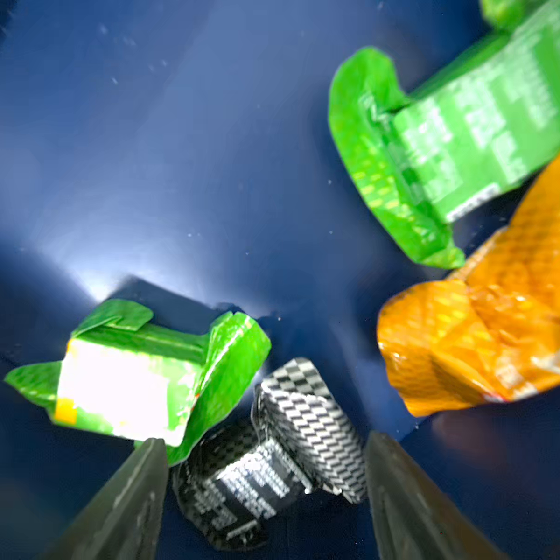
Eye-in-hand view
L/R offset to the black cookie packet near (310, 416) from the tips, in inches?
0.6 inches to the right.
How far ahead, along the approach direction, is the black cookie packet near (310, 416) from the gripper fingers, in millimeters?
11 millimeters.
